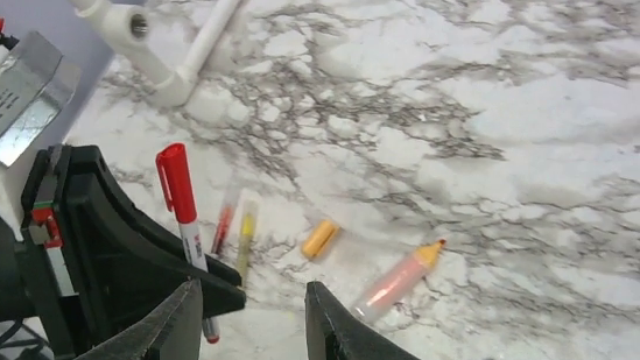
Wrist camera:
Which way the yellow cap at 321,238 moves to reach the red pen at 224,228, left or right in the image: left.
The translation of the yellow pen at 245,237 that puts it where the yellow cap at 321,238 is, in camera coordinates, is 3.0 inches right, 0.0 inches down and 1.9 inches back.
